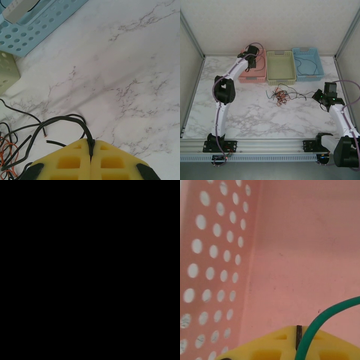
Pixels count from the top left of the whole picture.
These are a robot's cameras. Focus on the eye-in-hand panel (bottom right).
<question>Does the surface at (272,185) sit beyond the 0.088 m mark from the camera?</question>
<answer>Yep.</answer>
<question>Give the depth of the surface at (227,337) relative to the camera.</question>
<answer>About 16.8 cm.</answer>
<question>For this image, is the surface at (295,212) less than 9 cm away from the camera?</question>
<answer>Nope.</answer>
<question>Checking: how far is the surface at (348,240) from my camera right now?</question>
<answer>About 16.4 cm.</answer>
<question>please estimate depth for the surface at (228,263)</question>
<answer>About 16.1 cm.</answer>
